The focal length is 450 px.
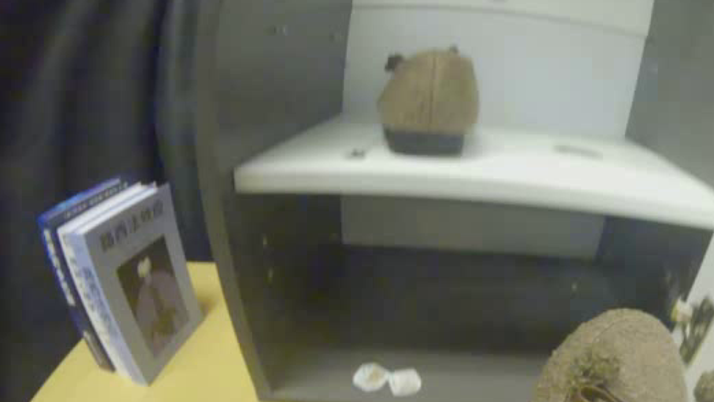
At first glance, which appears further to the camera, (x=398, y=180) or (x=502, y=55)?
(x=502, y=55)

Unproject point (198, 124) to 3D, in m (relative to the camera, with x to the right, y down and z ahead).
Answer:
(-0.102, -0.060, 0.268)

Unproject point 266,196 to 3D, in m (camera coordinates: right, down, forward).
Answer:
(-0.073, -0.007, 0.361)

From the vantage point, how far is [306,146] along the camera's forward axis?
0.352 meters

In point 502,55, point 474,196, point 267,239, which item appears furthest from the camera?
point 502,55

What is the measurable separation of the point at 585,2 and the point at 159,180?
2.841 feet

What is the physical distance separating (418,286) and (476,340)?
0.123 m

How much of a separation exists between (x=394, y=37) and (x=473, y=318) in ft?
1.240

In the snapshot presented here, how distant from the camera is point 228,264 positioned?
303 millimetres

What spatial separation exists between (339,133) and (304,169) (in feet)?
0.368

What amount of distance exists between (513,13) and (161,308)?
60.2 cm

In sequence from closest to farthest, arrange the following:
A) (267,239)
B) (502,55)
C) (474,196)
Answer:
(474,196)
(267,239)
(502,55)

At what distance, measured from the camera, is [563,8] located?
0.443 meters

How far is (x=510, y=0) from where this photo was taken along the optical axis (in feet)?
1.496

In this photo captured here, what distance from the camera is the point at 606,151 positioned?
0.373m

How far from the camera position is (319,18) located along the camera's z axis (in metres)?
0.408

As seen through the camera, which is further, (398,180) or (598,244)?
(598,244)

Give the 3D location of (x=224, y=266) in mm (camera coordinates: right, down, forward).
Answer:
(-94, 45, 305)

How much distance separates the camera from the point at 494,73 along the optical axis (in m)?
0.490

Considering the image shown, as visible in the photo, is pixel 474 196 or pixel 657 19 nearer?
pixel 474 196

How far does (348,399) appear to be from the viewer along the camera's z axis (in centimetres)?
33.0

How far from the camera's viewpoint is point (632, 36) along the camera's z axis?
0.431m

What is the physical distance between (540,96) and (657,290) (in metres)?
0.286
